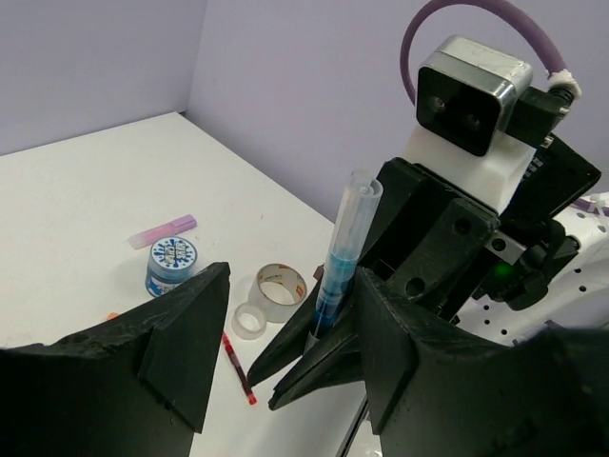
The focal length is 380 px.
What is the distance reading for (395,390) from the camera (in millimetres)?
82

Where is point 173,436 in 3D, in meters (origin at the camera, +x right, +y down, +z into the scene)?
(-0.032, 0.050, 0.091)

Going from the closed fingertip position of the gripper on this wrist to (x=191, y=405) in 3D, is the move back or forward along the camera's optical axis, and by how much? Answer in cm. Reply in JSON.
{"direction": "back", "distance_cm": 4.4}

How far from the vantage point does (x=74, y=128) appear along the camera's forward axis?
696mm

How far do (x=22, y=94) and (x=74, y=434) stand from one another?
70.7 centimetres

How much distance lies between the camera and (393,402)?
8.4 cm

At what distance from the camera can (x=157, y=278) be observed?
507 millimetres

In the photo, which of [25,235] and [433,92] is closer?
[433,92]

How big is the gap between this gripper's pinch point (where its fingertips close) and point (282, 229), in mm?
593

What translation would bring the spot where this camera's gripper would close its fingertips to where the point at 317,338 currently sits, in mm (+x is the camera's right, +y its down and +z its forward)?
(12, 31, 17)

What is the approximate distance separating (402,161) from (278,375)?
0.41m

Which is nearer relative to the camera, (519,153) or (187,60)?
(519,153)

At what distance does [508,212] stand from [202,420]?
0.680 feet

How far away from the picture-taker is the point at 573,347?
0.110ft

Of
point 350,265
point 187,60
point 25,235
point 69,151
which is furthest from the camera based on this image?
point 187,60

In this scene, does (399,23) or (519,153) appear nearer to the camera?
(519,153)

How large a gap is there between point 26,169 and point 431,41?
0.70 metres

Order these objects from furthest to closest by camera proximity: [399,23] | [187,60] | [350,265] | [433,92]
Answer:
1. [187,60]
2. [399,23]
3. [433,92]
4. [350,265]

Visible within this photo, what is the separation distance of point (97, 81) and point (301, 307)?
0.70 metres

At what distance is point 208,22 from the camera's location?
796 millimetres

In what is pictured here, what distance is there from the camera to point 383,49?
657 mm

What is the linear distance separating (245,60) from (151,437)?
832mm

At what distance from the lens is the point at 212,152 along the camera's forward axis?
84.0 centimetres

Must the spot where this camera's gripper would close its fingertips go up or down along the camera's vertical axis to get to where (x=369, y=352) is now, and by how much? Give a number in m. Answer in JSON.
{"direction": "down", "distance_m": 0.020}

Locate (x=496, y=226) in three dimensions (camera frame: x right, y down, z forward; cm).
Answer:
(8.4, -0.3, 16.2)

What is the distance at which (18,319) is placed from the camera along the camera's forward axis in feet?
1.46

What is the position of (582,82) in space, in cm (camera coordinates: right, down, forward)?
(40.8, -21.9, 54.2)
